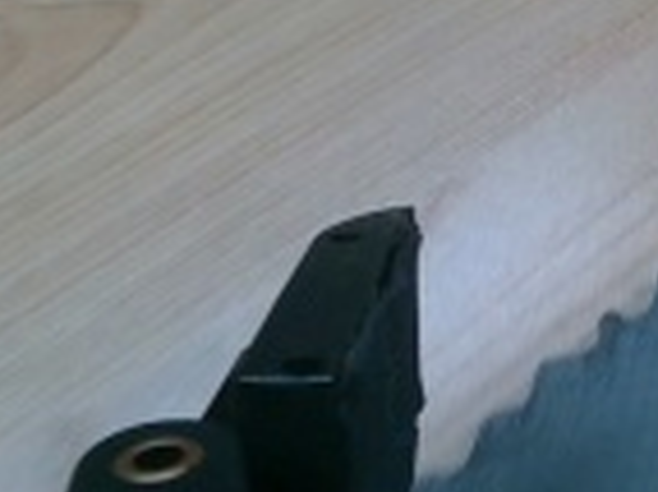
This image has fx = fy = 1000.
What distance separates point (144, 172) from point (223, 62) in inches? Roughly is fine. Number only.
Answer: 1
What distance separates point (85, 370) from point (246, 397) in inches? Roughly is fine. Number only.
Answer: 3
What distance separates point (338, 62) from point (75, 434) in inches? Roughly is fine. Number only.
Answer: 3
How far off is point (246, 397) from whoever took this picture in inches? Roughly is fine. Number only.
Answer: 3
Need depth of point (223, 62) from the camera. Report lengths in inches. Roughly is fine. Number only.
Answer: 7
